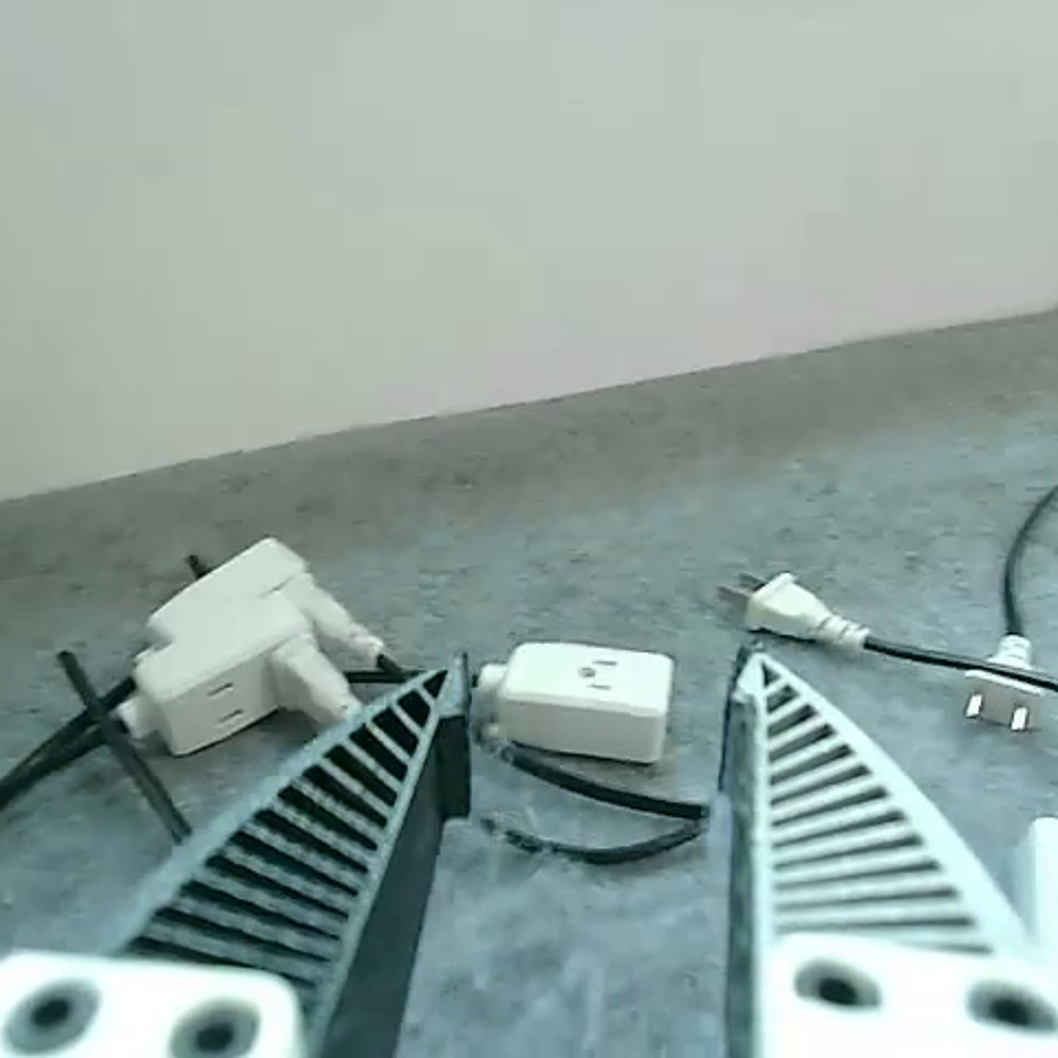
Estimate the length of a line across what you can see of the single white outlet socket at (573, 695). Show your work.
Actual size ≈ 3.5 cm
Opposite edges: (567, 754), (580, 644)
Size in pixels = sqrt((580 - 567)^2 + (754 - 644)^2) = 111 px
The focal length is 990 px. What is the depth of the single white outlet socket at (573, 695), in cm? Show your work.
Depth = focal length * actual size / size in pixels = 990 * 3.5 / 111 = 31.2 cm
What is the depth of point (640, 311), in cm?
54.9
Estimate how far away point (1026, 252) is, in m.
0.63
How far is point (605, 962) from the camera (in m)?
0.24
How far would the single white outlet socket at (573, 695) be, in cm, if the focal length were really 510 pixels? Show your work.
Depth = focal length * actual size / size in pixels = 510 * 3.5 / 111 = 16.1 cm
